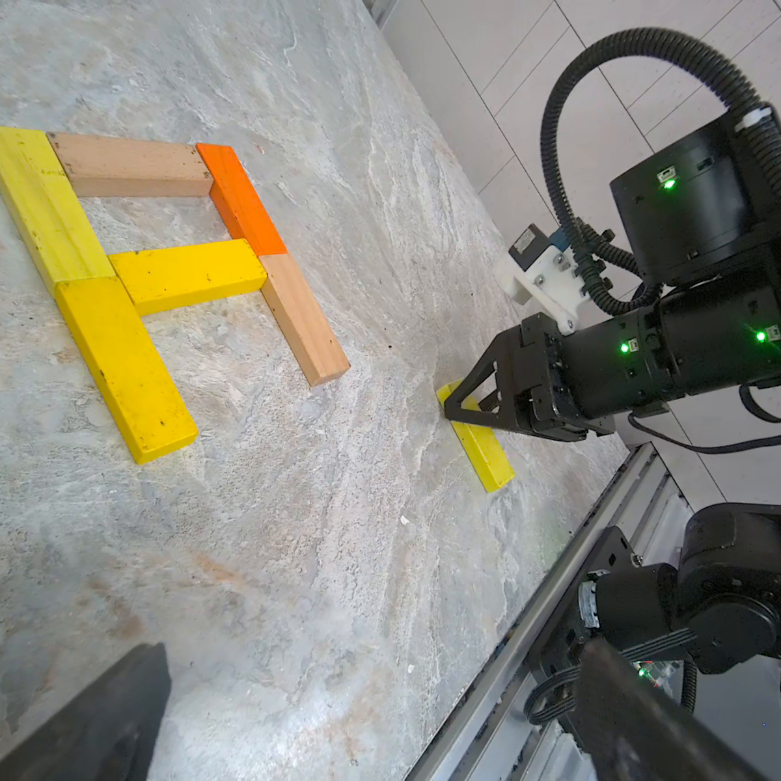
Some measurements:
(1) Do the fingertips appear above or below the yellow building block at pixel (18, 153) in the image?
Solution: below
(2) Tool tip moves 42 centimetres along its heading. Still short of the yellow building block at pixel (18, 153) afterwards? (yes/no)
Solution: no
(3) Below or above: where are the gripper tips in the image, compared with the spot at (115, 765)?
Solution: above
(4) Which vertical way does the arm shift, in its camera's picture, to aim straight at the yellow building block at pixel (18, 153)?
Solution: up
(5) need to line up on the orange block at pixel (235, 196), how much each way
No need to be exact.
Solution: 9 centimetres left, 7 centimetres up
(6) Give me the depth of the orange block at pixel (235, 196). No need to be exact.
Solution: 30 centimetres
